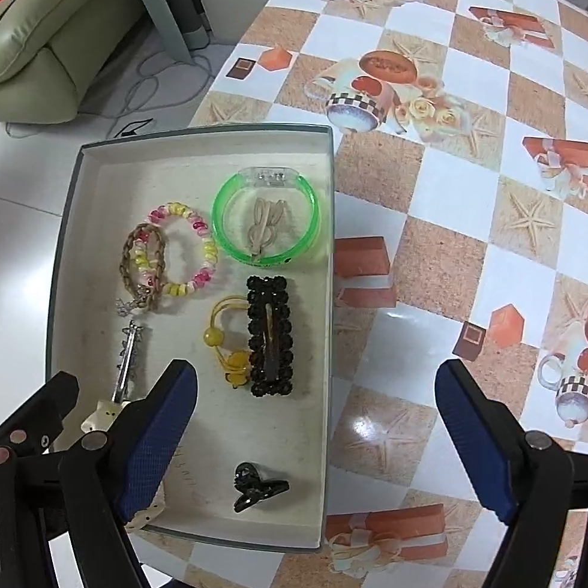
The shallow grey tray at (331, 316) lies at a distance from the tabletop at (505, 232) of about sixteen centimetres.
The breadth of the black beaded barrette at (271, 337) is about three centimetres.
In the real world, the longest dimension of the black beaded barrette at (271, 337) is about eight centimetres.
Between the tabletop at (505, 232) and the shallow grey tray at (331, 316), the object deeper in the scene is the tabletop.
Seen from the camera, the black beaded barrette at (271, 337) lies at a depth of twenty-four centimetres.
